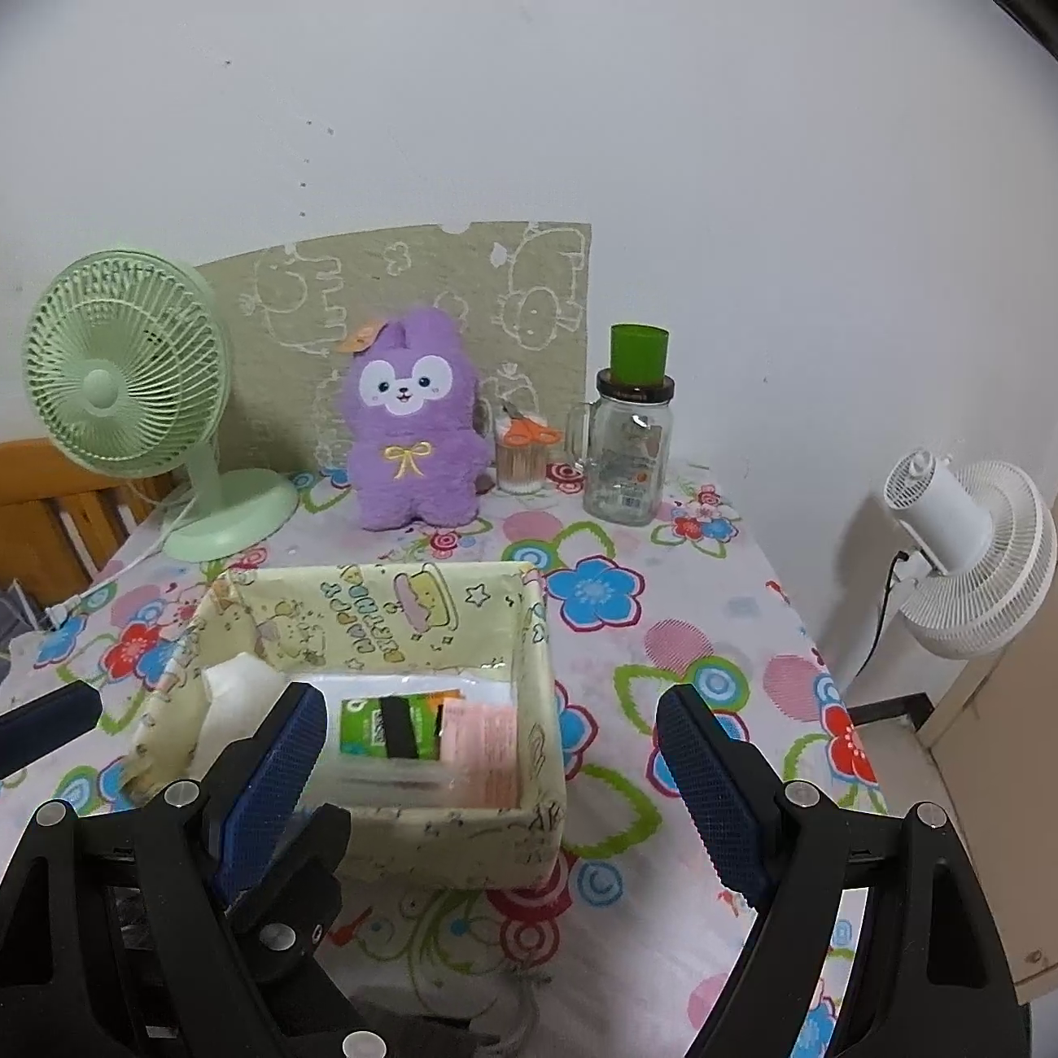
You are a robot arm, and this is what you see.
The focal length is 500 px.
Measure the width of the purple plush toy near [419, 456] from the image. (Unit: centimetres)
Roughly 12.3 cm.
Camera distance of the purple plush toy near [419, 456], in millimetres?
It's about 451 mm away.
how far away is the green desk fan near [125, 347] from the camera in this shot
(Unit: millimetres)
I'd say 288 mm.
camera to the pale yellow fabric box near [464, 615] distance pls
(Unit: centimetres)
About 29.2 cm from the camera.
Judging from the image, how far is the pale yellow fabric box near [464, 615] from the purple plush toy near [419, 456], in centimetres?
roughly 20.9 cm
